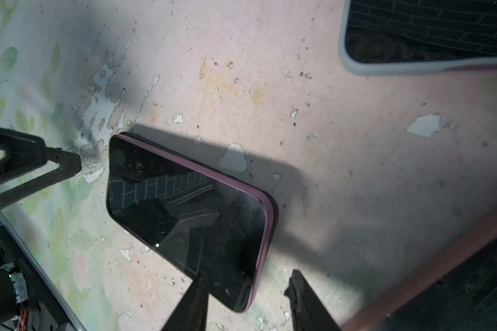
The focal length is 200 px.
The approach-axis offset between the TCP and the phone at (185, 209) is 0.04 meters.
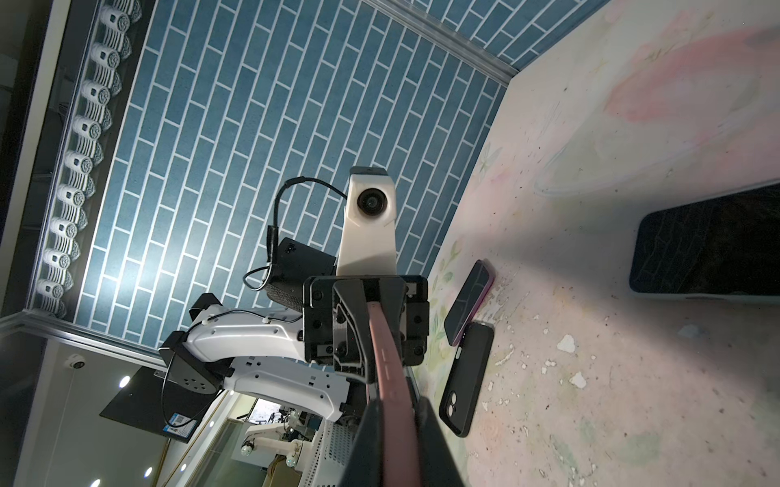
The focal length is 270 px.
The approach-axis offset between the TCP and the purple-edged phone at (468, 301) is 0.34 meters.
